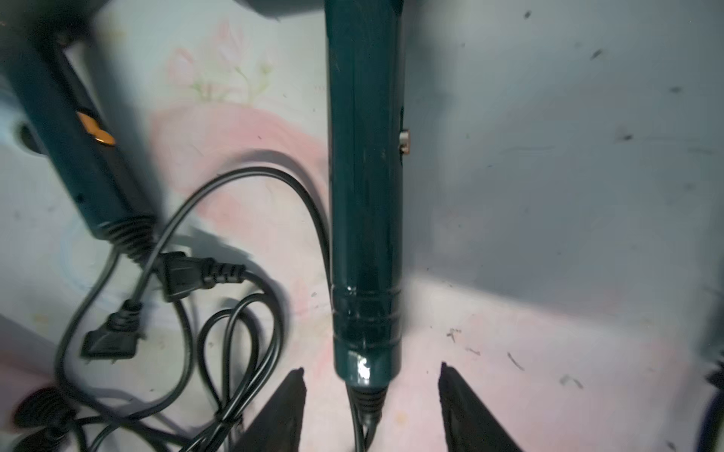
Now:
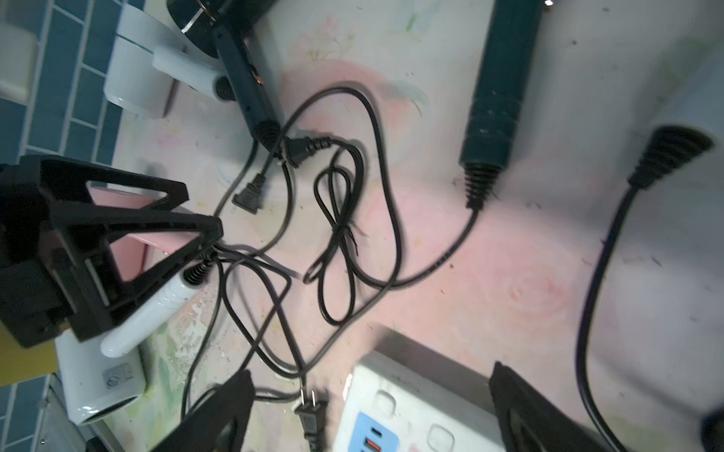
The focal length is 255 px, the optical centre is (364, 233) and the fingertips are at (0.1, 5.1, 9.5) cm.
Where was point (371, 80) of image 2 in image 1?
[305, 149]
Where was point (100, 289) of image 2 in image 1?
out of view
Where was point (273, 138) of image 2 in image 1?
[146, 242]
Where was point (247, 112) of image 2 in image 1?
[82, 204]
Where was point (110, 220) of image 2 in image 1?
out of view
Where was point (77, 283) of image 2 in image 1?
out of view
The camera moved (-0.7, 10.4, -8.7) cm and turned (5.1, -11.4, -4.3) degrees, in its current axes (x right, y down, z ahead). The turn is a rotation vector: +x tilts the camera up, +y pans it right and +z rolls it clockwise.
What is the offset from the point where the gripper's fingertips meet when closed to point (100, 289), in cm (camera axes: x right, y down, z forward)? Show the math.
In image 1: out of view, so can't triangulate
Estimated depth: about 13.2 cm
Right of the camera: about -13.8 cm
Down from the camera: about 2.7 cm
Offset = (right, down, depth) - fingertips = (-13.8, 2.7, 13.2) - (0.1, 5.1, 9.5) = (-13.9, -2.4, 3.7) cm
Between the fingers? no
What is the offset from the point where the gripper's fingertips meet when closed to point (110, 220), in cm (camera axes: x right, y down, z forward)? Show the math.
In image 1: out of view, so can't triangulate
Estimated depth: about 12.9 cm
Right of the camera = (x - centre x) * depth / focal length = (110 - 364) * 12.9 / 255 = -12.8 cm
Down from the camera = (y - centre y) * depth / focal length = (220 - 233) * 12.9 / 255 = -0.7 cm
Offset = (right, down, depth) - fingertips = (-12.8, -0.7, 12.9) - (0.1, 5.1, 9.5) = (-12.9, -5.8, 3.4) cm
Between the fingers? no
